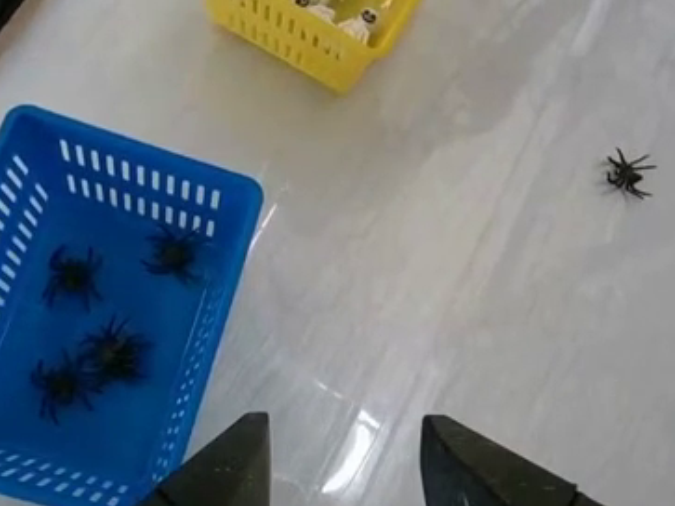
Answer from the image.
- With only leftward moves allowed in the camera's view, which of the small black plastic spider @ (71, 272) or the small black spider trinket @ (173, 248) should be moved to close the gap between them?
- the small black spider trinket
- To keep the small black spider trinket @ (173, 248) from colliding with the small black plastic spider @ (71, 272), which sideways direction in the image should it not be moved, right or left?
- left
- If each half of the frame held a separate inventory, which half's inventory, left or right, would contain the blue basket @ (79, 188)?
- left
